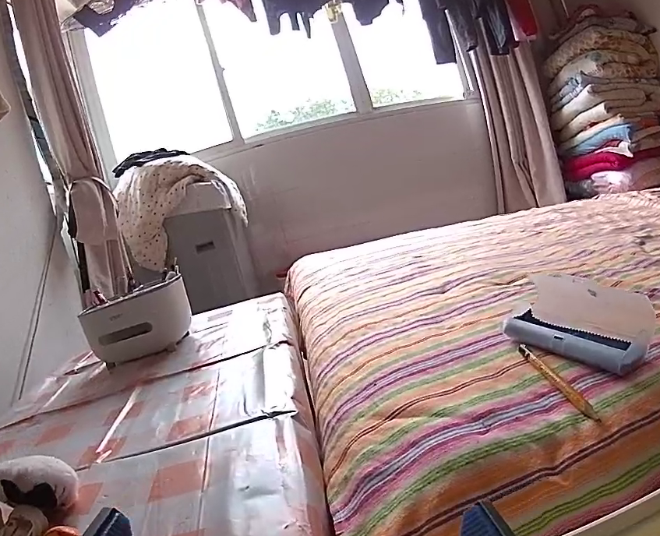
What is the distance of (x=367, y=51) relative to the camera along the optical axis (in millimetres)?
2785

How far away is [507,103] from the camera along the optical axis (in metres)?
2.622

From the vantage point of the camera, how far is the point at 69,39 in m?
2.401

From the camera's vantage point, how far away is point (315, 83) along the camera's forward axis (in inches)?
109.27

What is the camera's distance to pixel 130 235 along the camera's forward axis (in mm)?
2022

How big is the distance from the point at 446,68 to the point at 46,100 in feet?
7.479

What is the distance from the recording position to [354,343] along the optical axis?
61.0cm

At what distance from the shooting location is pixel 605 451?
0.895 feet

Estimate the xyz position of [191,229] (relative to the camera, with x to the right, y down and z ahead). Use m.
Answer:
(-0.630, -0.193, 2.155)

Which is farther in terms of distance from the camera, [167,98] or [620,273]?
[167,98]

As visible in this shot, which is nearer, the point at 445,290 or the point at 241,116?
the point at 445,290

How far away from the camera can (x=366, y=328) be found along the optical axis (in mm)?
651

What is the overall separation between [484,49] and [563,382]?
8.767 feet

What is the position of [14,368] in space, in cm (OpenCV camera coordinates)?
(-84.7, 22.7, 106.9)

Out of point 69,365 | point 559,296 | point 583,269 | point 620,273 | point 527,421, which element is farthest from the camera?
point 69,365

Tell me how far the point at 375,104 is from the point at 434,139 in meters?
0.414

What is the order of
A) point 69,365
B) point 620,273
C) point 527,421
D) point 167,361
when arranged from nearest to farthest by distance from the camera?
point 527,421 → point 620,273 → point 167,361 → point 69,365

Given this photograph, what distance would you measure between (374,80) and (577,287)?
105.34 inches

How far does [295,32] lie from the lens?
7.993ft

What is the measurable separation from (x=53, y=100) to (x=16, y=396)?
117.5cm

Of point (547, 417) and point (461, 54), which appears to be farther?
point (461, 54)

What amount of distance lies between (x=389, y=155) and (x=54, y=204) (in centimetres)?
187.7

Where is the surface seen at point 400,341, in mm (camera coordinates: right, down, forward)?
(83, 85, 556)
